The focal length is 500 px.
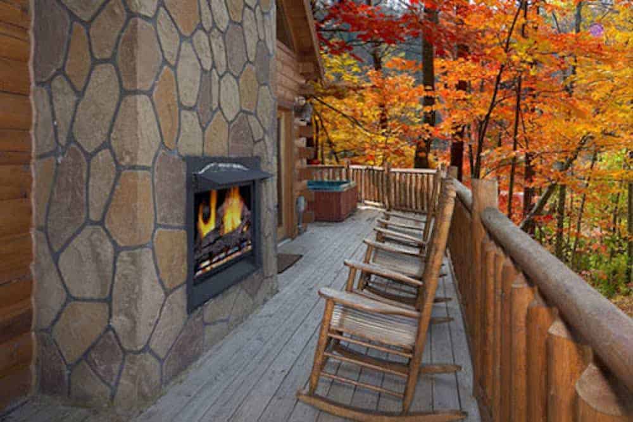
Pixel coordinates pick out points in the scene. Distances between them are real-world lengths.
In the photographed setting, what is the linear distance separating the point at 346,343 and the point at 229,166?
1.45 metres

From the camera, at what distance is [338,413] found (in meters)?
2.36

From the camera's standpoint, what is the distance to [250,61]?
145 inches

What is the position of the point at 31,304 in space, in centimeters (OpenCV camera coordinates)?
(-143, 47, 248)

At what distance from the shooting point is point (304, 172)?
7746 millimetres

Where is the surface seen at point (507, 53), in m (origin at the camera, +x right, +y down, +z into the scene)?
(2.82, -2.32, 7.32)

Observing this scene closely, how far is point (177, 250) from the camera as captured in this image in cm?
271

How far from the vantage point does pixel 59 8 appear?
2.40 meters

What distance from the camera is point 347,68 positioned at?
48.1 feet

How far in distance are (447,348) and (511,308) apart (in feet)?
5.86

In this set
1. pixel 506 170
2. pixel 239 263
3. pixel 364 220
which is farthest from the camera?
pixel 506 170

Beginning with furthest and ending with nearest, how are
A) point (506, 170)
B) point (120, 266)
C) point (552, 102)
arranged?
point (506, 170) → point (552, 102) → point (120, 266)

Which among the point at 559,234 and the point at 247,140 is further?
the point at 559,234

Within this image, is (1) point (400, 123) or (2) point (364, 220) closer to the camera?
(2) point (364, 220)

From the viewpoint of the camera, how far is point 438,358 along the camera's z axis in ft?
10.1

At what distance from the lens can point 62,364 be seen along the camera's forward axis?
2.49 metres

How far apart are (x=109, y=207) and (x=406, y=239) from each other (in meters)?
2.38

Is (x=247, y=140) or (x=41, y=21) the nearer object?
(x=41, y=21)

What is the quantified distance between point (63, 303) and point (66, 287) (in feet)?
0.27

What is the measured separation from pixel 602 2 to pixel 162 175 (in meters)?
10.6

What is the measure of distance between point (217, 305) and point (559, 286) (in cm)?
244

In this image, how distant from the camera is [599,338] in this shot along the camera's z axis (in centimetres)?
85

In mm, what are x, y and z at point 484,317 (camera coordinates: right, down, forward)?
(729, 463, 2152)
